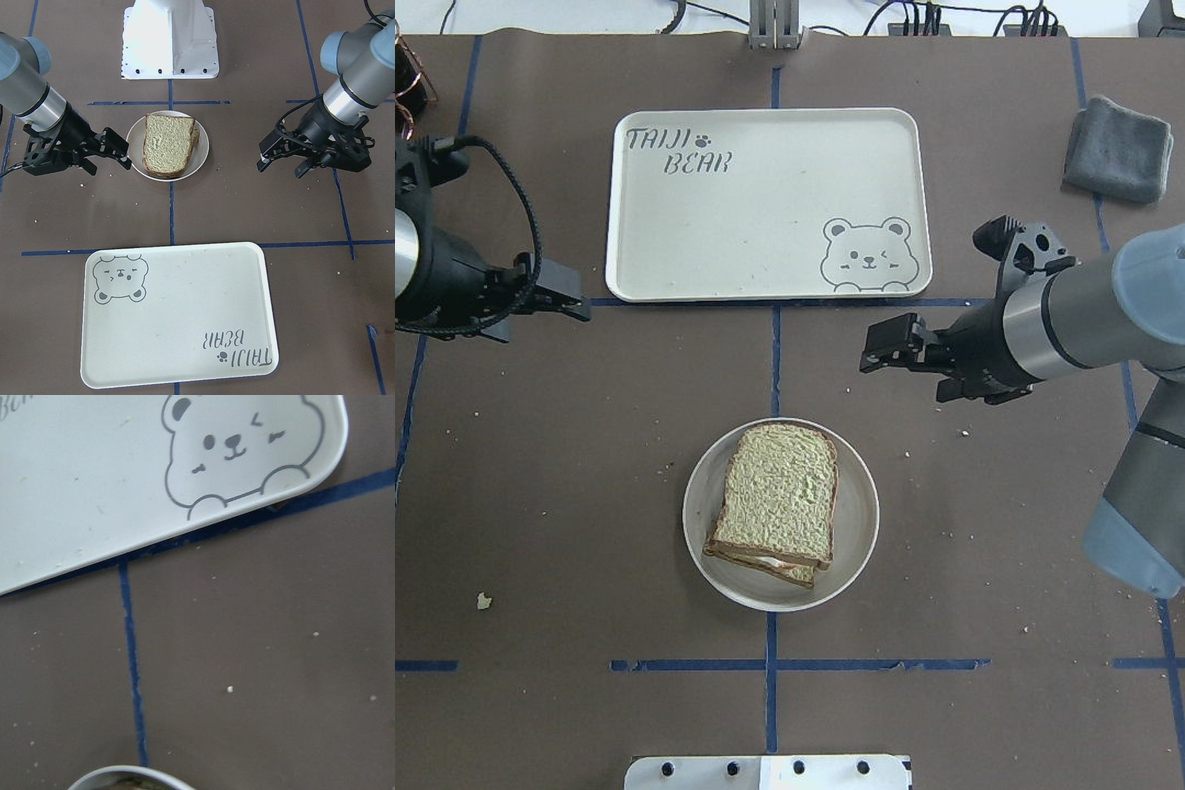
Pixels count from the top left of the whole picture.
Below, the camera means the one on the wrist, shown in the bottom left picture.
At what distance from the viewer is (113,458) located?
314 mm

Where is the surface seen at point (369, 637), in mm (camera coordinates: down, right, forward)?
(26, 98, 219)

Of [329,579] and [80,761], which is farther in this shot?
[80,761]

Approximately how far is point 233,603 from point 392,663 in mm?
101

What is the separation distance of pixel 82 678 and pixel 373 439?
278 mm

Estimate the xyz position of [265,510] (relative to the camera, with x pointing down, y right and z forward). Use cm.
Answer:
(-5.4, 4.5, 25.0)

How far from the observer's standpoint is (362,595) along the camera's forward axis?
0.221 meters

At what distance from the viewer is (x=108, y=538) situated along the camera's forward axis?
31.4cm

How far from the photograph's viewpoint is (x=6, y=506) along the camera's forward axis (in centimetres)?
38.1

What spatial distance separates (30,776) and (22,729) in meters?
0.043

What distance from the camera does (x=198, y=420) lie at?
27.6 centimetres

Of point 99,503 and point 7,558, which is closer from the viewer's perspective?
point 99,503

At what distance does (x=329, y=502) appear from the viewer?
231 mm

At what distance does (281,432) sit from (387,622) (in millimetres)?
134

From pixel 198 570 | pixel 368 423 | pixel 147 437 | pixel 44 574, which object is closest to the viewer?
pixel 368 423

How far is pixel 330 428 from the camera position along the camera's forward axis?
230 millimetres

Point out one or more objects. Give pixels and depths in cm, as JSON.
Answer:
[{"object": "tray", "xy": [96, 493], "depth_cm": 32.2}]

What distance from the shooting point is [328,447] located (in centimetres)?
23.0
